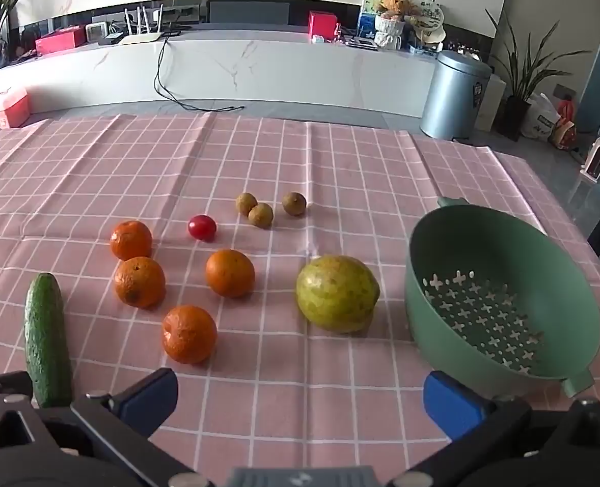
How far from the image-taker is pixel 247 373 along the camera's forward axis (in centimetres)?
29.3

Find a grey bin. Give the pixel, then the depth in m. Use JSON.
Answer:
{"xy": [458, 95], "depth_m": 1.470}

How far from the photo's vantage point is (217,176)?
19.60 inches

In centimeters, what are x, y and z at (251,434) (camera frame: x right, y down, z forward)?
(-3.6, 14.0, 25.5)

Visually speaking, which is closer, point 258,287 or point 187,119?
point 258,287

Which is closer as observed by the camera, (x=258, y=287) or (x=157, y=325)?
(x=157, y=325)

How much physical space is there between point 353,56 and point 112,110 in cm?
116.2

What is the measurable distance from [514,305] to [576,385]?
16.8 cm

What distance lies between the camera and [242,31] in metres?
1.693

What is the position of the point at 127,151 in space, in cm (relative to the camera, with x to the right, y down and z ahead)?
(-26.5, -14.7, 53.9)

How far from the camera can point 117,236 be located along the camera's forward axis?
34.9 cm

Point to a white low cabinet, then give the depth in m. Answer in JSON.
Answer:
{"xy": [257, 67], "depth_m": 1.639}

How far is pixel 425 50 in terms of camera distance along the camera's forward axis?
5.566 feet

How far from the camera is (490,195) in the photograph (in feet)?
1.780

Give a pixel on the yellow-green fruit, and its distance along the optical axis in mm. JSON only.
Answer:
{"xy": [337, 293], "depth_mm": 295}

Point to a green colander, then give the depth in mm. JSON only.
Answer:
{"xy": [501, 296], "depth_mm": 380}

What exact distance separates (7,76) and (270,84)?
1459mm

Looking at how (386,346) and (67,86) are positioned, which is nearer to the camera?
(386,346)

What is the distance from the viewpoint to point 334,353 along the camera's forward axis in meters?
0.315

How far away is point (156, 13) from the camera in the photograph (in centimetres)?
158.5

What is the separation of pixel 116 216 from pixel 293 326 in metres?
0.255
